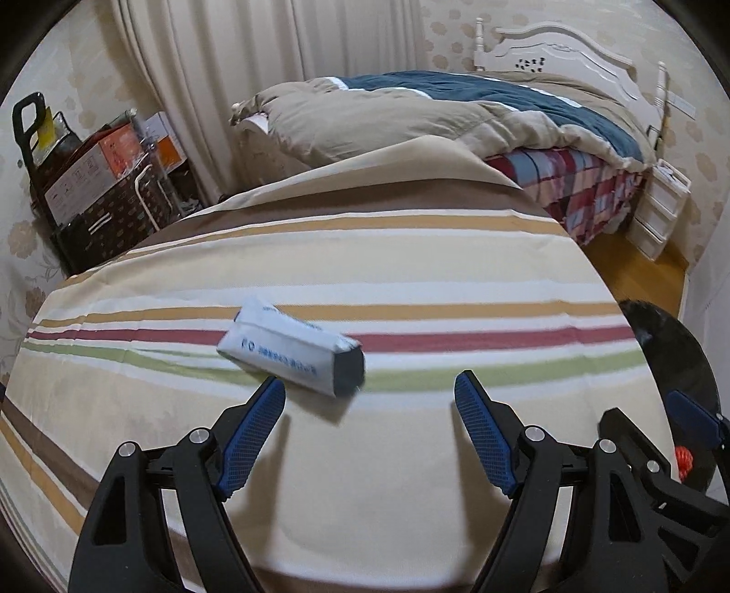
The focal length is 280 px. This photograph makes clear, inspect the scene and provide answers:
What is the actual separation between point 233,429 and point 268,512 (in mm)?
53

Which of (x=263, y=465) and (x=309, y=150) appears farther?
(x=309, y=150)

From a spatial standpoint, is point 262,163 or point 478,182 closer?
point 478,182

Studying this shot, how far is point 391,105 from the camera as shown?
0.323 m

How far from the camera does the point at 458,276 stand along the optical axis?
16.8 centimetres

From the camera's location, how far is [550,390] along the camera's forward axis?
11.4 centimetres

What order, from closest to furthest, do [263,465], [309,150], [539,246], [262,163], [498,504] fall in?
[498,504]
[263,465]
[539,246]
[309,150]
[262,163]

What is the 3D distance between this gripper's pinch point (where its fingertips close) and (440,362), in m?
0.037

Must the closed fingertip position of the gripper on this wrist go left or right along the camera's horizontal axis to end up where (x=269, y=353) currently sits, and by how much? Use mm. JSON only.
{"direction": "left", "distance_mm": 45}

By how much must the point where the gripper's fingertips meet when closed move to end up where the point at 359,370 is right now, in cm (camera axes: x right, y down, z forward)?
(-0.3, -0.6, -0.7)

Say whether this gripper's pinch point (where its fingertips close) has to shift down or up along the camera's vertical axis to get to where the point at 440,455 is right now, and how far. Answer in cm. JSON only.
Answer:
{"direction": "down", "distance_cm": 2.9}

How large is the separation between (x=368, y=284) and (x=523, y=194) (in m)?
0.177

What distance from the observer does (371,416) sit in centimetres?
12.0

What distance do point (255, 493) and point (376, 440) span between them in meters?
0.062

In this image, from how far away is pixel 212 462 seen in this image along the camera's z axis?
6.3cm

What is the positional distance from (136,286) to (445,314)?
27.4cm

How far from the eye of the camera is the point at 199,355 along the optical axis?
5.87 inches

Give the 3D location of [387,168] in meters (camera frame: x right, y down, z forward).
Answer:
(0.018, -0.117, 0.217)

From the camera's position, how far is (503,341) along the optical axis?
13.6cm

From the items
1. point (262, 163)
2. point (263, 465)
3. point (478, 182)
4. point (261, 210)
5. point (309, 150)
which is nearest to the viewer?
point (263, 465)

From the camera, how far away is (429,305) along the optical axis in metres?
0.156

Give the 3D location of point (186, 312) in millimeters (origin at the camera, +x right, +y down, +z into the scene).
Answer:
(-131, 4, 174)

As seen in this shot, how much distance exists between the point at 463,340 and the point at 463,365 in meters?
0.015

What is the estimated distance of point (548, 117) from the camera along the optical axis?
34.8 cm

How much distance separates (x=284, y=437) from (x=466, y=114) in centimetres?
39.6

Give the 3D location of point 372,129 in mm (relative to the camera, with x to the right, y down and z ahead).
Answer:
(8, -221, 300)

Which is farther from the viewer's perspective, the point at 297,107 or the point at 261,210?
the point at 297,107
